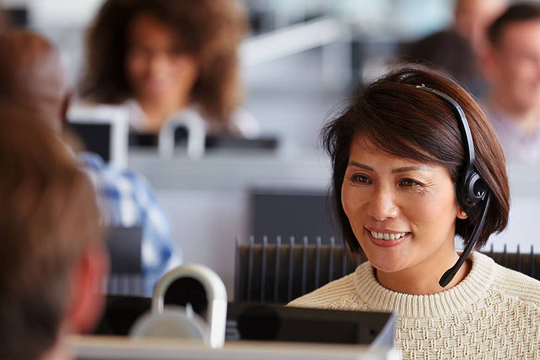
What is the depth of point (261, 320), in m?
2.375
